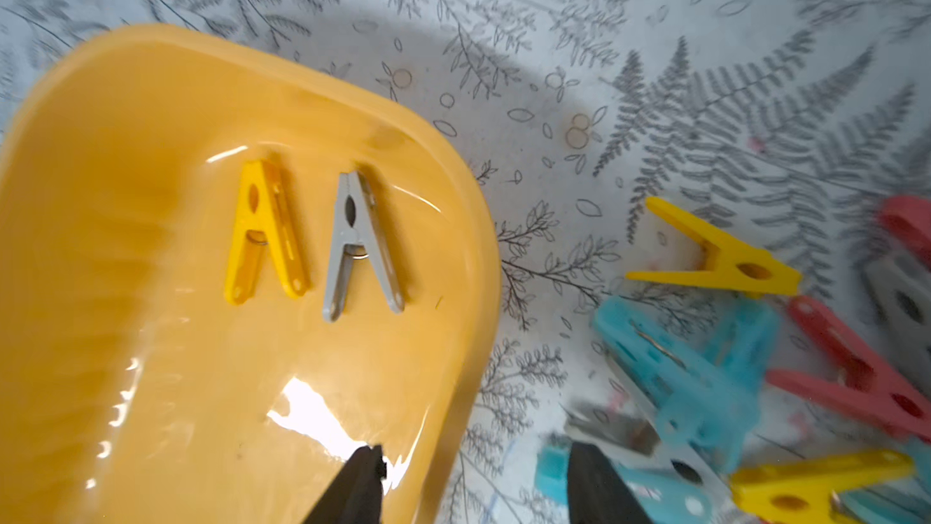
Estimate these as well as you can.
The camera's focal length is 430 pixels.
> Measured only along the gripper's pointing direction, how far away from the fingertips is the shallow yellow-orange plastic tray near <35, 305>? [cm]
approx. 6.3 centimetres
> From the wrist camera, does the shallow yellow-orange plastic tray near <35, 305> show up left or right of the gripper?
left
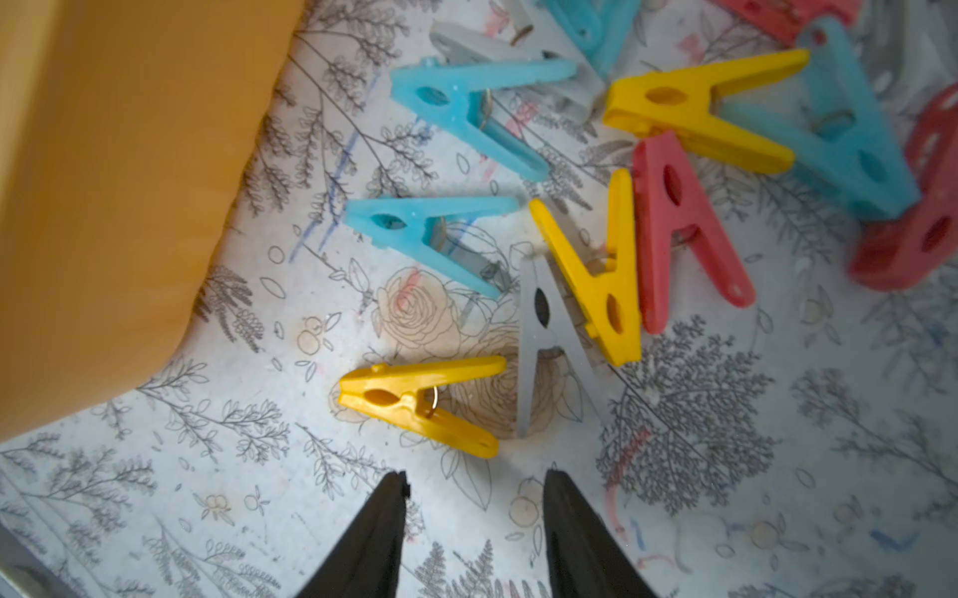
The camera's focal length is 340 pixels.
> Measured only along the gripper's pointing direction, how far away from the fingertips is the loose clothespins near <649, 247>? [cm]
approx. 3.5 centimetres
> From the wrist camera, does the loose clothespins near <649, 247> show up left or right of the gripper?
right
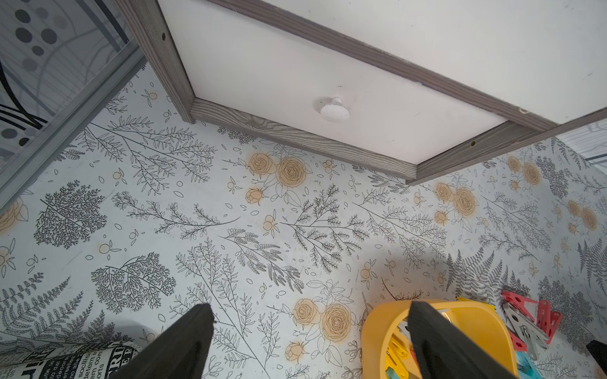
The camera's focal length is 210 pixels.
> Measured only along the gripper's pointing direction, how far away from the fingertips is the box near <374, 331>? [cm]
approx. 7.7 centimetres
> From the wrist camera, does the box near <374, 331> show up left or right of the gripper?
right
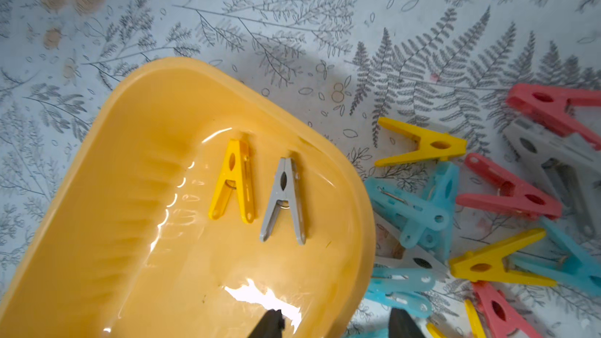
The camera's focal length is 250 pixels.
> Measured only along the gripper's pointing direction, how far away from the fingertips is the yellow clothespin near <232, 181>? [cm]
approx. 9.6 centimetres
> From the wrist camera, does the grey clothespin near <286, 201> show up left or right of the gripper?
left
